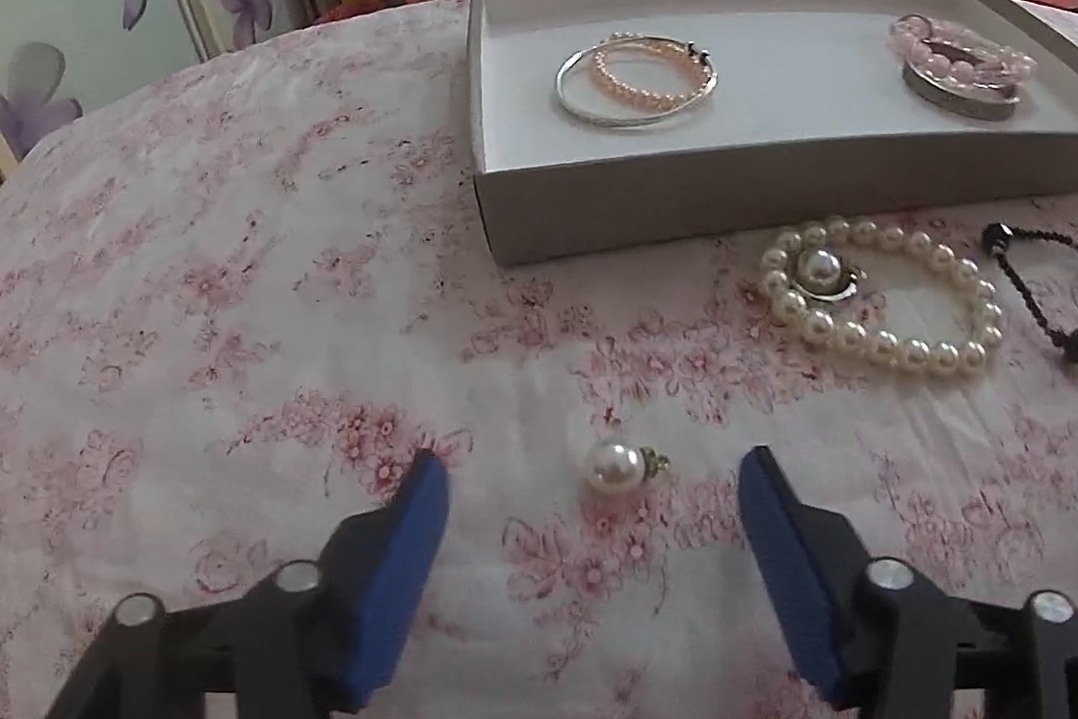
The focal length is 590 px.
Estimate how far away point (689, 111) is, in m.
0.230
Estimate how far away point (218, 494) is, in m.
0.131
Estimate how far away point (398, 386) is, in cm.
15.3
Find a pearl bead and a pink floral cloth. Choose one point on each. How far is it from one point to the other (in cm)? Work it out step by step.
Pearl bead: pixel (616, 467), depth ≈ 12.6 cm
Pink floral cloth: pixel (198, 336), depth ≈ 16.9 cm
Difference across the image ≈ 14.2 cm
Depth difference = 16.9 − 12.6 = 4.3 cm
Total distance = √(difference across the image² + depth difference²) = √(14.2² + 4.3²) = 14.8 cm
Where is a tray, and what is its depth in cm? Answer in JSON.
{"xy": [744, 158], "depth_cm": 15.8}
